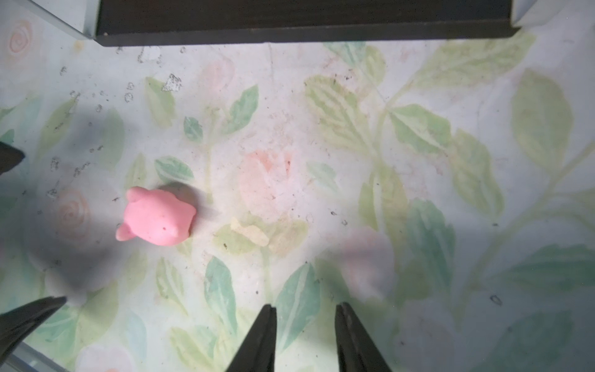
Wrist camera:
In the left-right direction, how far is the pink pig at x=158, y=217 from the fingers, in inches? 3.4 inches to the left
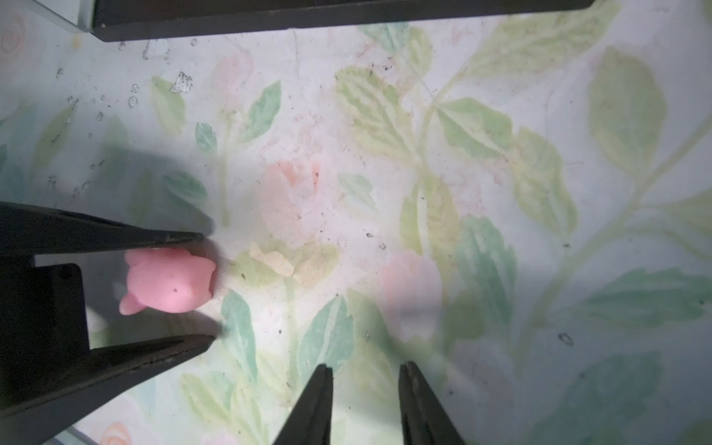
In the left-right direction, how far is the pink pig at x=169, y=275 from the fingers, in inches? 3.9 inches to the left
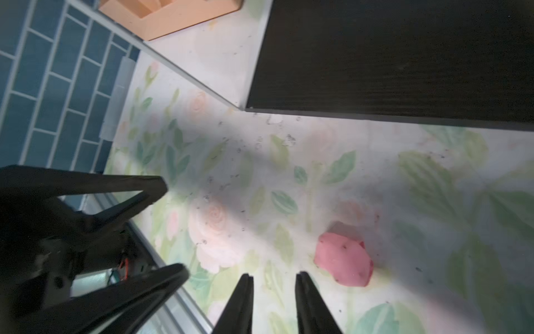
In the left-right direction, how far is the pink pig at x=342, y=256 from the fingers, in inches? 2.4 inches to the right
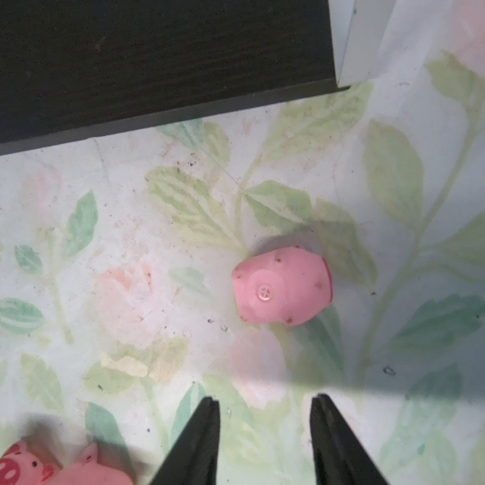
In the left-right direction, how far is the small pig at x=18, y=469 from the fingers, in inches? 4.9 inches to the left
